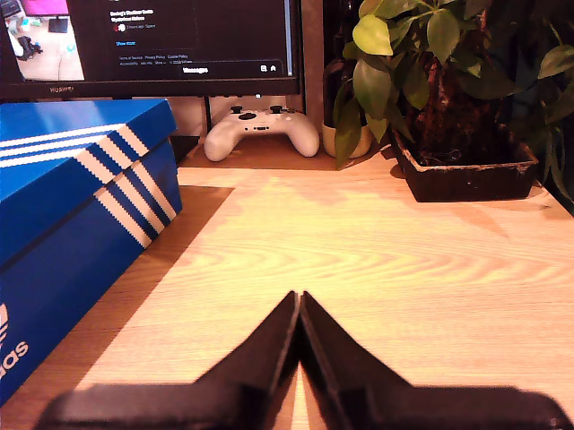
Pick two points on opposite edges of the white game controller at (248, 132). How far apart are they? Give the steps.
Actual size ≈ 14.6 cm
Endpoints: (207, 134), (315, 129)
Apparent size = √((315 - 207)² + (134 - 129)²) = 108 px
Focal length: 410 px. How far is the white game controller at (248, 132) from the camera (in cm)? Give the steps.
Depth = focal length · actual size / apparent size = 410 · 14.6 / 108 = 55.4 cm
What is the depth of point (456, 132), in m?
0.45
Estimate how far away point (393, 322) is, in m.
0.29
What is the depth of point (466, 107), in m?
0.43
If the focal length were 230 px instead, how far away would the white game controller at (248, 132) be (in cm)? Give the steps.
Depth = focal length · actual size / apparent size = 230 · 14.6 / 108 = 31.1 cm
